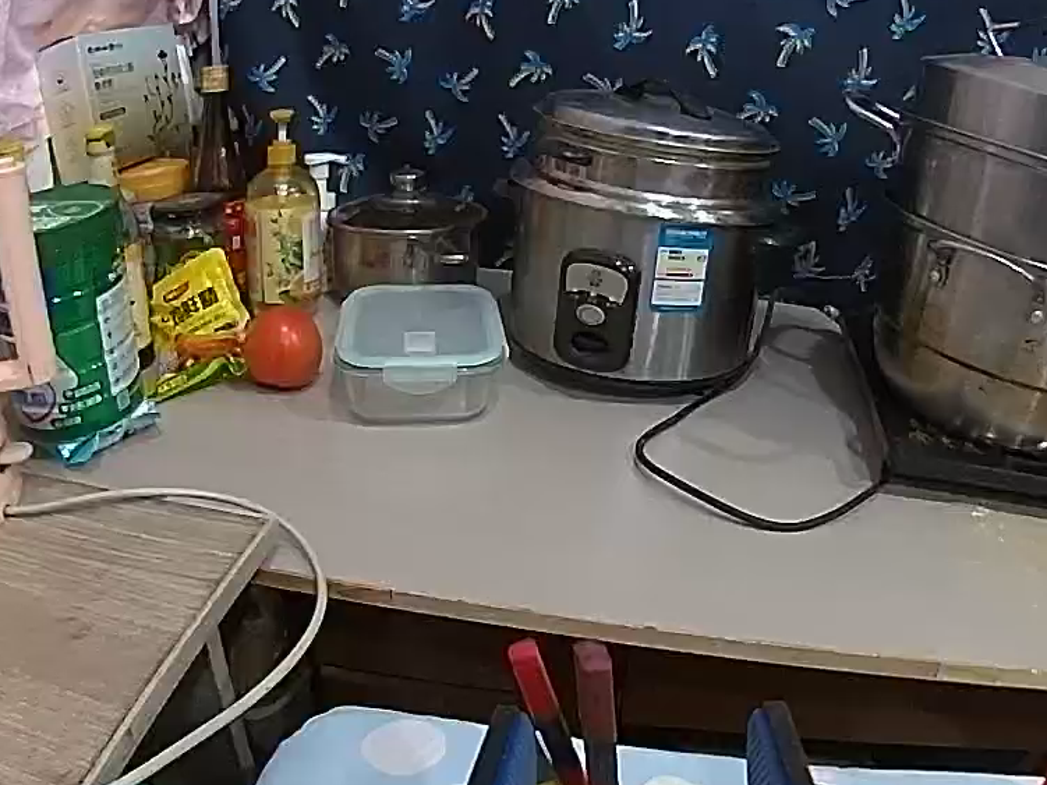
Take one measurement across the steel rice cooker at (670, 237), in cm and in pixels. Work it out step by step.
True span ≈ 25.5 cm
Edge pixels: (518, 231), (791, 242)
Span in the image = √((791 - 518)² + (242 - 231)²) = 273 px
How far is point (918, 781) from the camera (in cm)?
47.7
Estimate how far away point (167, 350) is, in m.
0.732
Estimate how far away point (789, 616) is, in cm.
55.5
